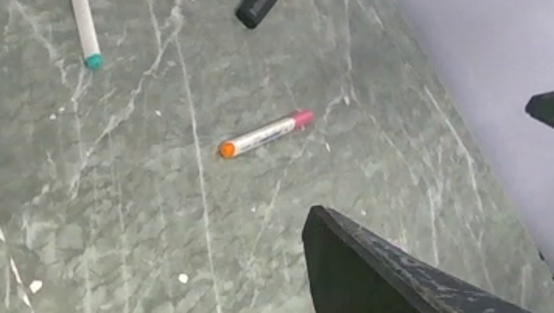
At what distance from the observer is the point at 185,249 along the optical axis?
48.4 cm

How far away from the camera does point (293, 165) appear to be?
0.60 meters

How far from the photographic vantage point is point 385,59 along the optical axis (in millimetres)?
784

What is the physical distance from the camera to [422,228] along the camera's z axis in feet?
2.27

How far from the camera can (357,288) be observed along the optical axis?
115 mm

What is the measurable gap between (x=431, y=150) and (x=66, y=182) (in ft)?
1.47

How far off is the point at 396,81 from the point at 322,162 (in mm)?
194

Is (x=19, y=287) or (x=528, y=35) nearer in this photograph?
(x=19, y=287)

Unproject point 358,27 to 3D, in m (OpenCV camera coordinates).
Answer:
(0.087, -0.144, 0.776)

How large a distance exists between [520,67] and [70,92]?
577mm

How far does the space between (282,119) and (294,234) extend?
0.364 feet

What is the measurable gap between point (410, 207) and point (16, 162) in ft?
1.34

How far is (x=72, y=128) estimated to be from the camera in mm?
458

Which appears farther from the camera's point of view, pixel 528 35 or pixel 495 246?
pixel 528 35

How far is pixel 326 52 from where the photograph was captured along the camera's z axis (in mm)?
712

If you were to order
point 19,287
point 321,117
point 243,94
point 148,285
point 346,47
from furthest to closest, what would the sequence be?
point 346,47 > point 321,117 > point 243,94 > point 148,285 > point 19,287

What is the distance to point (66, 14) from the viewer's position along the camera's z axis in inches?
19.54

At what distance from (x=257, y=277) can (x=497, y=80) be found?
47.9cm

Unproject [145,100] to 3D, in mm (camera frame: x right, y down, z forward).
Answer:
(-103, -44, 517)

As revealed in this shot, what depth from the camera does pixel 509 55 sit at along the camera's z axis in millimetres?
858

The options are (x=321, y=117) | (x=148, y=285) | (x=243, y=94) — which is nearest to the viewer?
(x=148, y=285)

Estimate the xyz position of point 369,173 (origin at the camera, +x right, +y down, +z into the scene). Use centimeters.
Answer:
(8.5, 1.6, 67.4)

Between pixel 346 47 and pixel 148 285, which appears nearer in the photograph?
pixel 148 285
